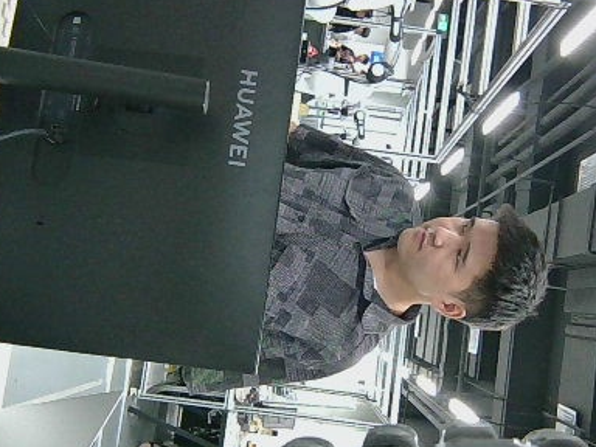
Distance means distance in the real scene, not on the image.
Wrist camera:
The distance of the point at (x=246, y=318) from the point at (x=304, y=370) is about 0.51 m.
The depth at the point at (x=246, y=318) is 0.78 m.
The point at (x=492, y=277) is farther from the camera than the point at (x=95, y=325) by 0.30 m.
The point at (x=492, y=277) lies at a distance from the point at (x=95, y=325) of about 0.60 m.
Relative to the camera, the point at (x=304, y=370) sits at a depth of 1.26 m.
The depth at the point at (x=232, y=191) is 0.79 m.
